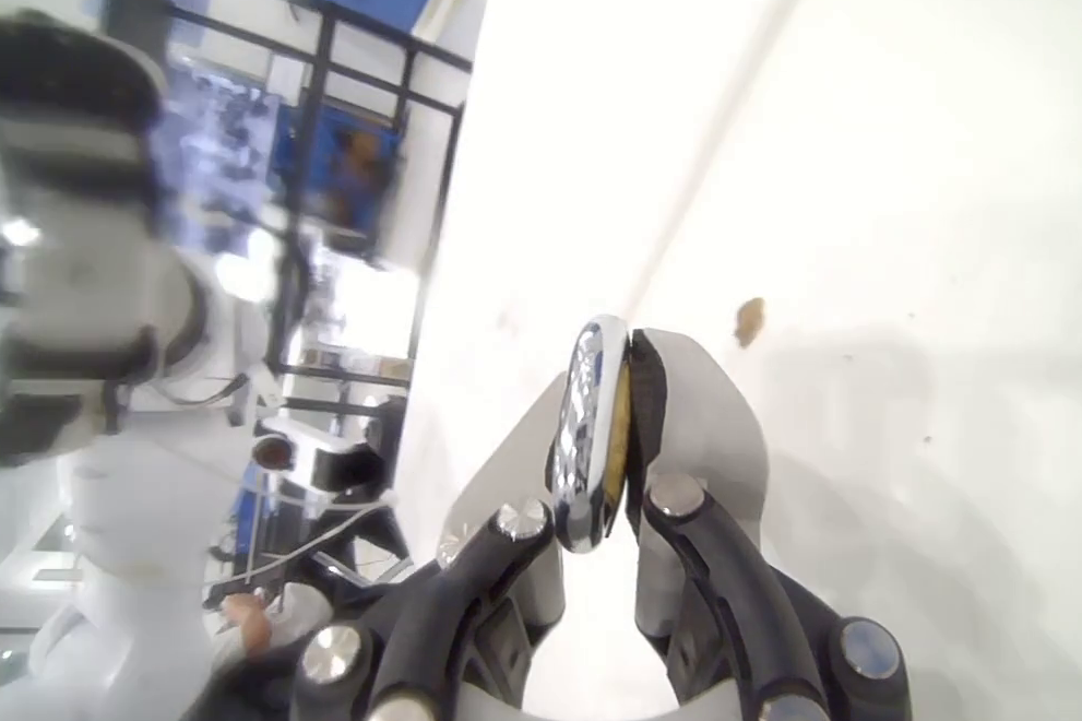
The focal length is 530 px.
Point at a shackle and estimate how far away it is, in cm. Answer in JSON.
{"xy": [583, 439], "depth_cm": 9.2}
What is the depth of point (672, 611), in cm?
8.9
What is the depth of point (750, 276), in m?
0.155
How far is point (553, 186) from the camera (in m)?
0.288
